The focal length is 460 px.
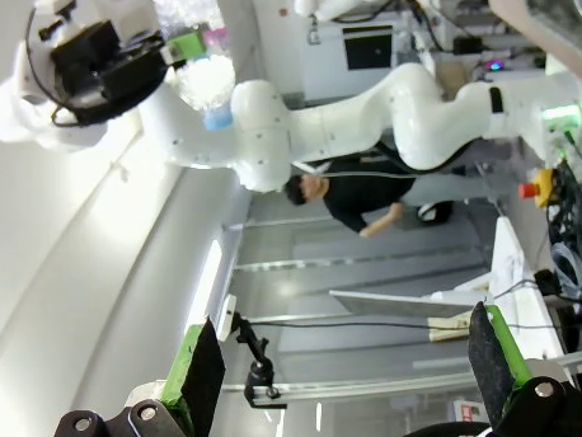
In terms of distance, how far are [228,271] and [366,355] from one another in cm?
134.7

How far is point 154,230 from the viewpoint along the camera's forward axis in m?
3.038

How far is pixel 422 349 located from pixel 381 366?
36.7 centimetres

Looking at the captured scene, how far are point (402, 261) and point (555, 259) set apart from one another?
3215 millimetres

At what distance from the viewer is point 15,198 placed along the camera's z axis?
1.848m

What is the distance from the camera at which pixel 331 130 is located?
0.915 metres

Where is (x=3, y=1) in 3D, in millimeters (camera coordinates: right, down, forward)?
(-1362, -980, 1702)

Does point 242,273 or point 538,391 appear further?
point 242,273

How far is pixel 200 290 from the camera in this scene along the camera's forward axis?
11.522 feet

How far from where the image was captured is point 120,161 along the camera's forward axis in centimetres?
263.8

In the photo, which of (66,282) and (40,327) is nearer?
(40,327)

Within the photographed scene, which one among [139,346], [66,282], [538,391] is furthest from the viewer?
[139,346]

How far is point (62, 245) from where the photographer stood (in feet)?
7.097

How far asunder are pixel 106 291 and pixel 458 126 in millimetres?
2167

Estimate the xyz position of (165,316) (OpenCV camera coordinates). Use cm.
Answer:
(-83.9, 65.6, 298.8)

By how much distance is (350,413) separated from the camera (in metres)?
3.152

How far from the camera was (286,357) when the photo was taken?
3.817m

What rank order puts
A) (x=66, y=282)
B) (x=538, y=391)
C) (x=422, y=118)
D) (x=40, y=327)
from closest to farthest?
(x=538, y=391) → (x=422, y=118) → (x=40, y=327) → (x=66, y=282)

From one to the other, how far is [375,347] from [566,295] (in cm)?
295.4

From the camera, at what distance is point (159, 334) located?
2.887 meters

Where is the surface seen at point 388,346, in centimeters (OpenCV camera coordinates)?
(79.6, 106.9, 372.1)

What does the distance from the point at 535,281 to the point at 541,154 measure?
1.094 ft

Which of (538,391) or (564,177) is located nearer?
(538,391)
